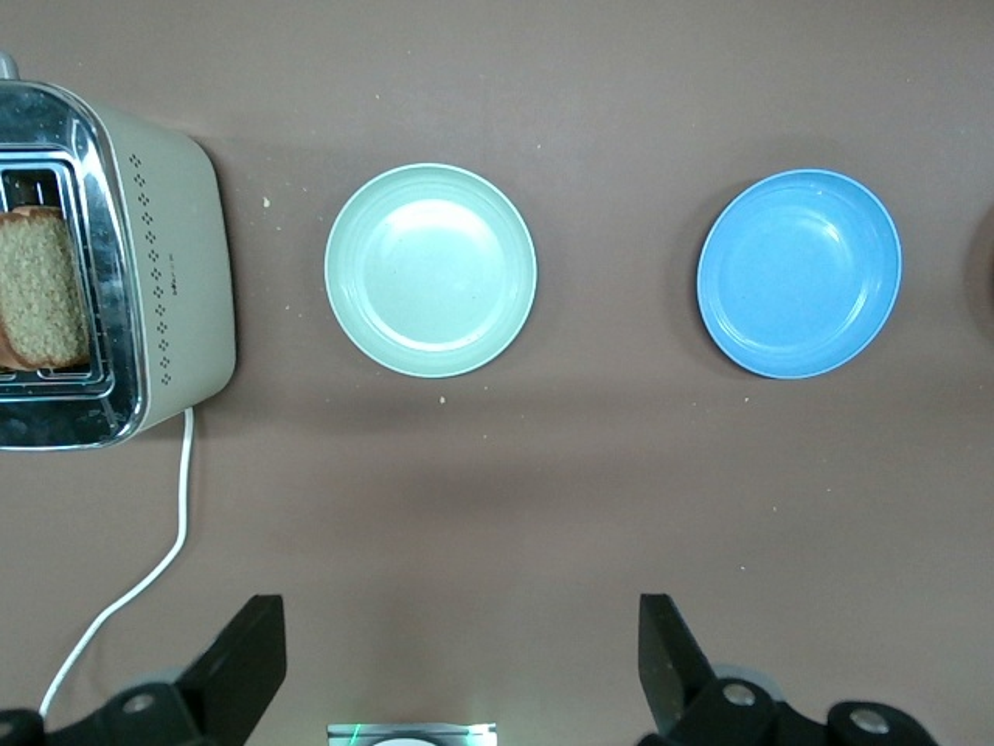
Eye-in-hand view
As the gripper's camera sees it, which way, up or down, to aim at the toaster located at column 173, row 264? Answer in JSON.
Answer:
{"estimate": "up"}
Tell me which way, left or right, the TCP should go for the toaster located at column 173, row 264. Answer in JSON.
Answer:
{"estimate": "left"}
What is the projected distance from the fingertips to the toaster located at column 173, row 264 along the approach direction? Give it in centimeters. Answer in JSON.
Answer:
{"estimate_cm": 31.2}
